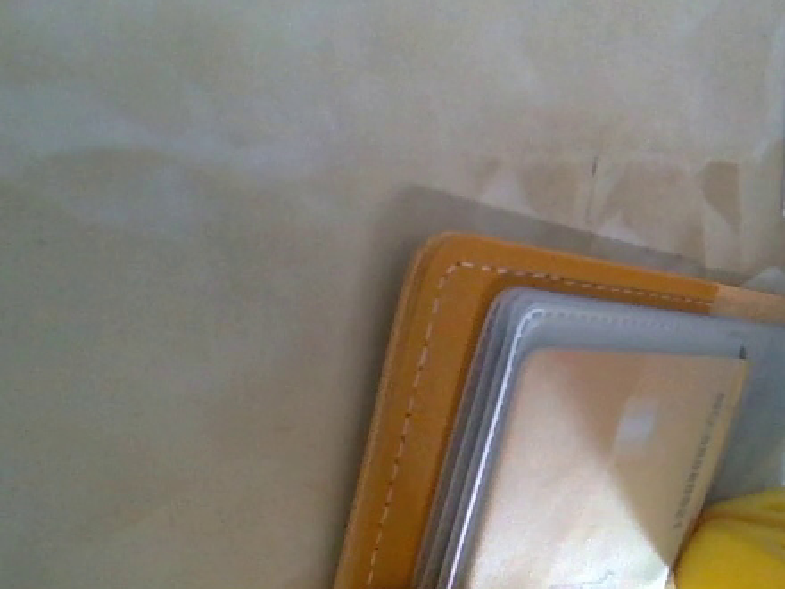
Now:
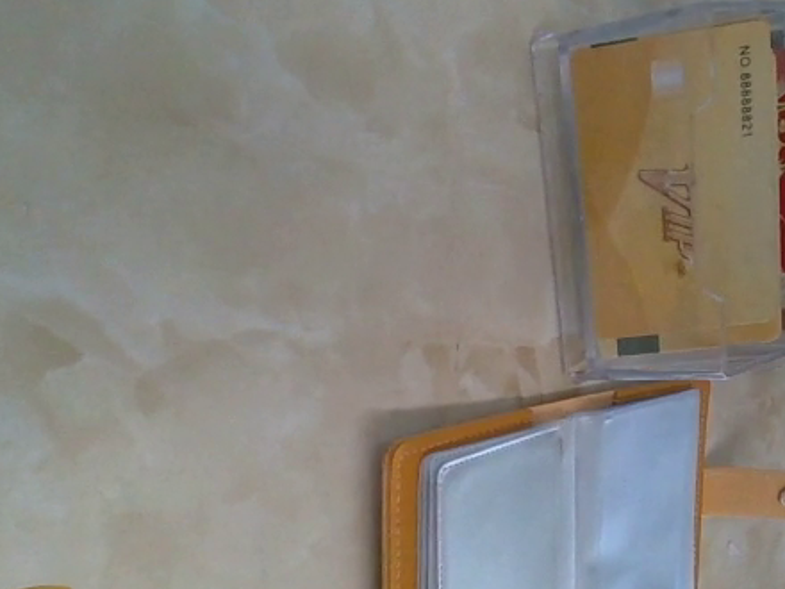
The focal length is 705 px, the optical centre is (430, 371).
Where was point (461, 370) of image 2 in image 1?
[598, 217]
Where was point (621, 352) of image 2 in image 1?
out of view
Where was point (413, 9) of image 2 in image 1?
out of view
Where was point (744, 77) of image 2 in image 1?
out of view
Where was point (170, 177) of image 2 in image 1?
out of view
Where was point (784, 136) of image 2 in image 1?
out of view
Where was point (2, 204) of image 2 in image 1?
out of view
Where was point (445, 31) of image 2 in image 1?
out of view
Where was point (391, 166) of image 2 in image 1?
out of view
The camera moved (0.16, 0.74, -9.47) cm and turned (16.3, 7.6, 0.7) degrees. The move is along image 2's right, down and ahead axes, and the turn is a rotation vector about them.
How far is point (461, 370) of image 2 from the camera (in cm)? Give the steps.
In image 1: (598, 217)
Lens distortion: small
Without the rotation = (598, 217) rotated by (-16.3, -7.6, -0.7) degrees = (498, 420)
Shift in y = 420 - 370 = 50 px
Pixels from centre = 420 - 371 = 49 px
Depth = (focal length * move down - pixels from centre * move ahead) / shift = (705 * 0.74 - 49 * (-9.47)) / 50 = (521.7 - (-464.03)) / 50 = 985.73 / 50 = 19.7 cm
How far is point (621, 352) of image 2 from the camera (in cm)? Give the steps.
In image 1: out of view, so can't triangulate
Depth by eye ~ 22.1 cm
